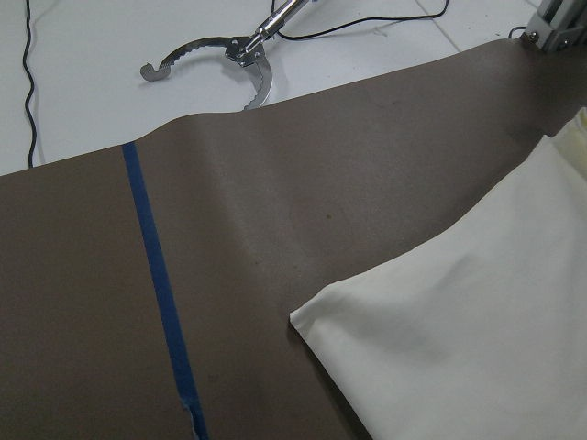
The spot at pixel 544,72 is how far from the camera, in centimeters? 37.7 cm.
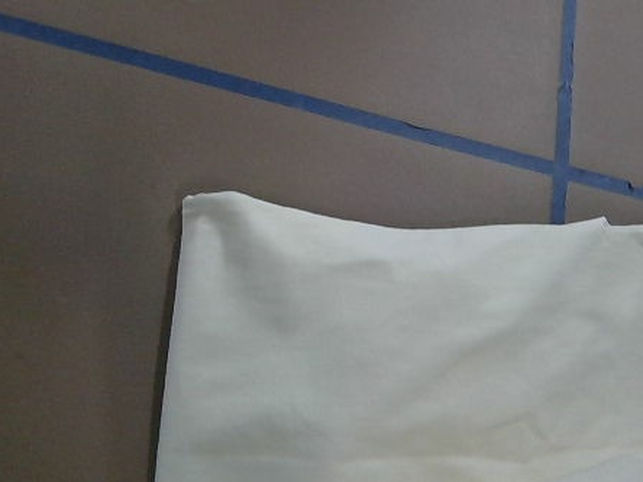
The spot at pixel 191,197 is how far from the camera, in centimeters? 36.2 cm.
